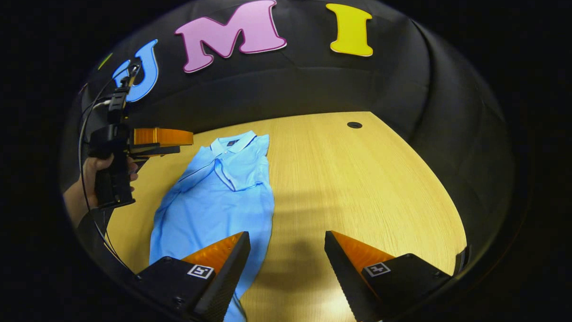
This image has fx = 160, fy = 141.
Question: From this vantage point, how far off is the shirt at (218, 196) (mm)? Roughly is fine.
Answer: The camera is 305 mm from the shirt at (218, 196).

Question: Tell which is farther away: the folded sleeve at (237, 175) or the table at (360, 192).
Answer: The folded sleeve, by depth.

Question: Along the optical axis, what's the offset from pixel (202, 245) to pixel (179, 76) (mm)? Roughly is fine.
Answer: 159 mm.

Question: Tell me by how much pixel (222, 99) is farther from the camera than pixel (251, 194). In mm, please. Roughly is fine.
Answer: That's about 209 mm.

